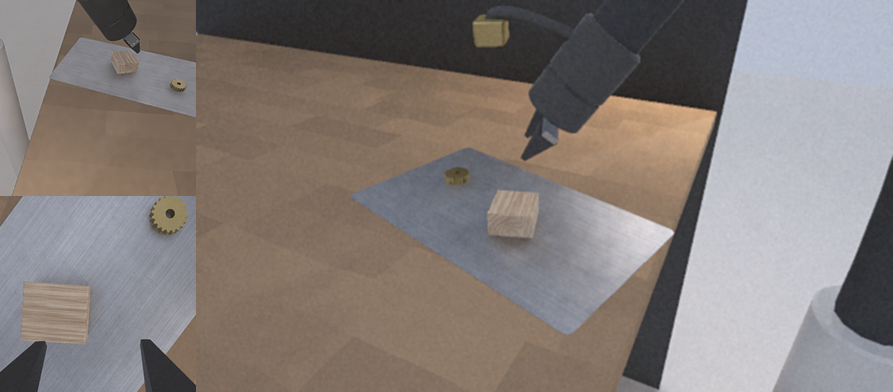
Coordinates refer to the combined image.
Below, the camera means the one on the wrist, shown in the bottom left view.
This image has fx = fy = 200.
Input: How far is the gear at (171, 209) located from the block at (55, 312)? No need to be exact.
Output: Estimated: 0.14 m.
Input: How far does the block at (55, 312) lie from the point of view of this shot? No need to be exact.
Output: I'd estimate 0.17 m.
Input: What is the true 3D distance from point (135, 337) to point (22, 235)? No need to be exact.
Output: Estimated: 0.15 m.
